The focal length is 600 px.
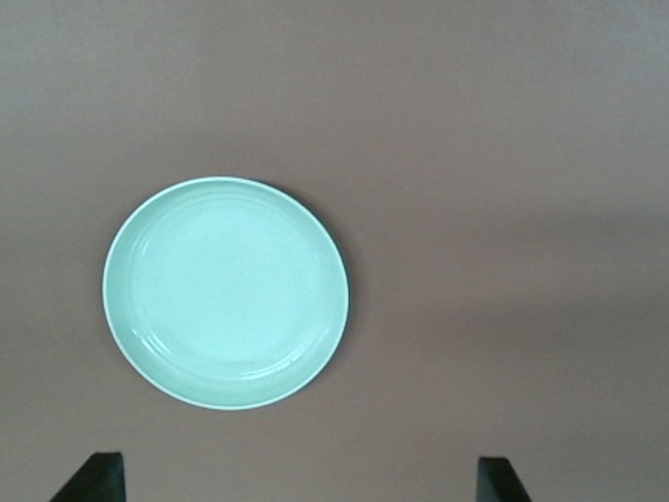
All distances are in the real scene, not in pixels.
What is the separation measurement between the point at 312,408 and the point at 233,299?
0.122 metres

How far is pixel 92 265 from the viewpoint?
509mm

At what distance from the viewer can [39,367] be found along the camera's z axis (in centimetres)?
53.2

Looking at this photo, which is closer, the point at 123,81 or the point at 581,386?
the point at 123,81

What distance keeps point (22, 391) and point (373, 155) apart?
375 millimetres

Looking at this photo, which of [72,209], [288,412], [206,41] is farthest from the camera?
[288,412]

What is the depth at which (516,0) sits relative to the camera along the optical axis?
45.5cm

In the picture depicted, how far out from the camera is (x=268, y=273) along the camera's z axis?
50.3cm

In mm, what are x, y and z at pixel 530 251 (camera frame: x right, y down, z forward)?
(165, 1, 501)

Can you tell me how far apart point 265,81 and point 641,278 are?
13.98 inches

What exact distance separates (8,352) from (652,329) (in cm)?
56.5

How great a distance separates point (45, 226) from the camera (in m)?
0.502

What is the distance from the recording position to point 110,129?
1.581ft

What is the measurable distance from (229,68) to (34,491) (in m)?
0.428

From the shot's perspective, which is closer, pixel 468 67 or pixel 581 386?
pixel 468 67

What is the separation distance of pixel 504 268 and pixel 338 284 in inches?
5.58

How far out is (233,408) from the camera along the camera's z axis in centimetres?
51.3

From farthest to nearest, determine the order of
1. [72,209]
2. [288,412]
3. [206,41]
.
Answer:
[288,412] > [72,209] > [206,41]

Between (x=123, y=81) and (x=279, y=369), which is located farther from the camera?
(x=279, y=369)

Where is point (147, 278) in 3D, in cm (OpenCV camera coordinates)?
(-15.6, 2.3, 50.3)

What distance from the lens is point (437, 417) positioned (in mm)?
537

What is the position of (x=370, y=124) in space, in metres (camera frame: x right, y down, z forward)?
(0.029, -0.101, 0.478)

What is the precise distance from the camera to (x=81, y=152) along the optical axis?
0.487m
